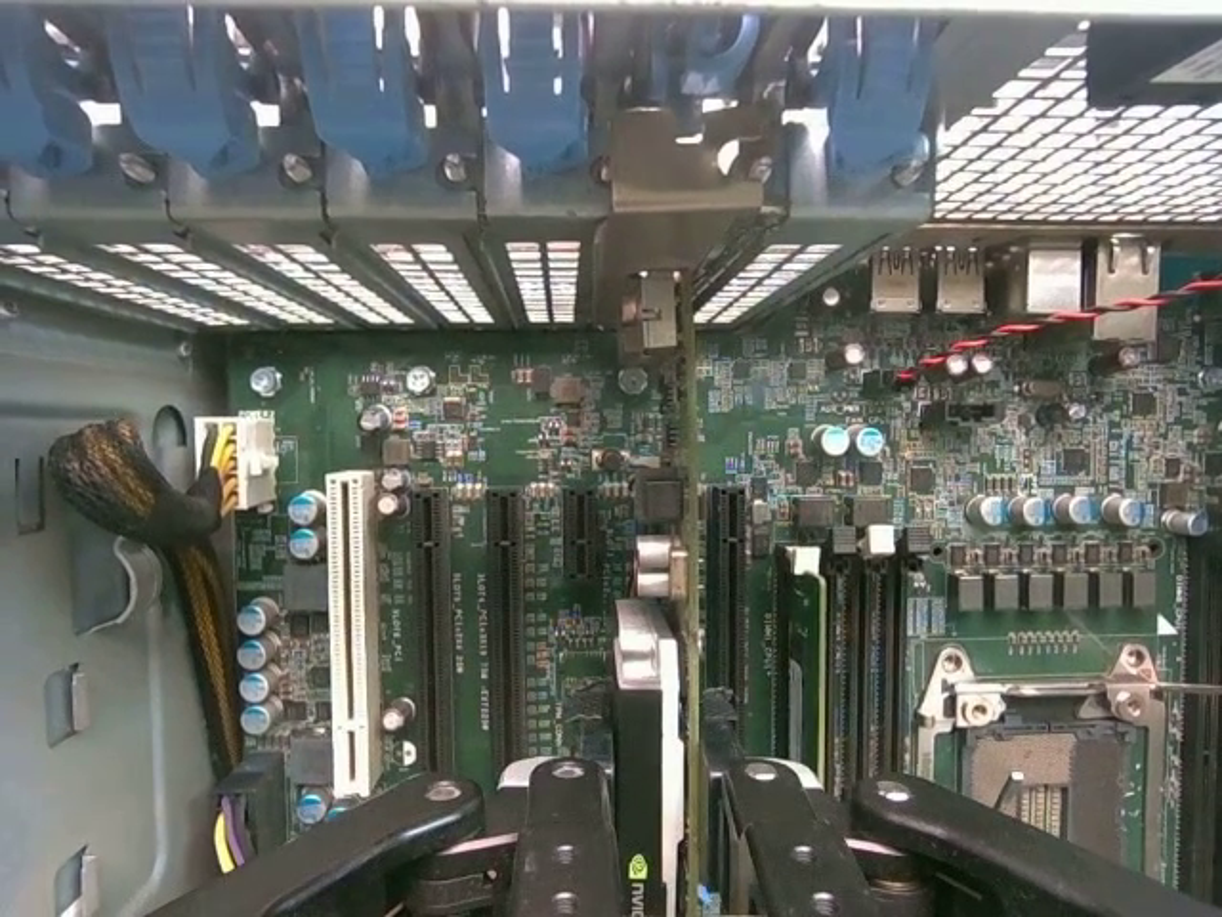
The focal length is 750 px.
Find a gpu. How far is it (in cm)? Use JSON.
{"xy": [650, 698], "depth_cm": 13.0}
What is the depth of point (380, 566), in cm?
20.8
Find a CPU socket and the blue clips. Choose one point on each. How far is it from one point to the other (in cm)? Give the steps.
CPU socket: pixel (1043, 746), depth ≈ 21.9 cm
Blue clips: pixel (537, 94), depth ≈ 8.7 cm
Offset across the image ≈ 18.5 cm
Depth offset = 21.9 - 8.7 = 13.2 cm
Straight-line distance = √(offset across the image² + depth offset²) = √(18.5² + 13.2²) = 22.7 cm
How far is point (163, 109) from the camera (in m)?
0.084
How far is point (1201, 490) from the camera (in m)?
0.220
